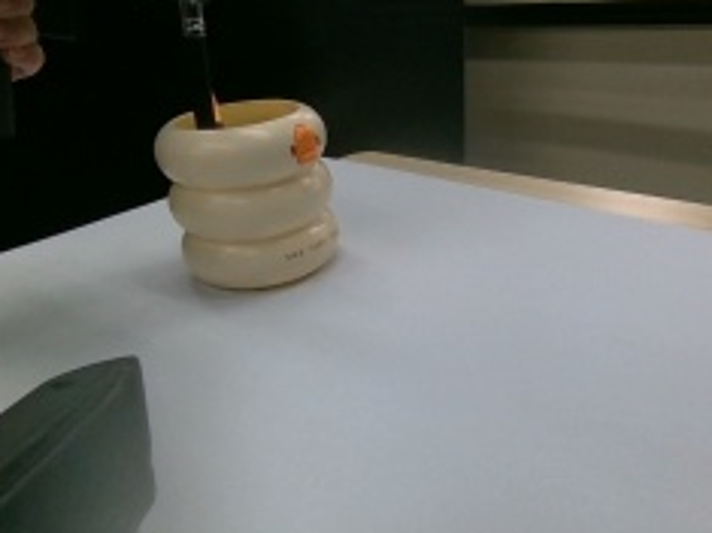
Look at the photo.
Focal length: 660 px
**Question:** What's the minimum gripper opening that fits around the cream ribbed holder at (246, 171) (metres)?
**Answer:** 0.098 m

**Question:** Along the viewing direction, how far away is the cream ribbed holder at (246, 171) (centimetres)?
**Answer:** 36.6 cm

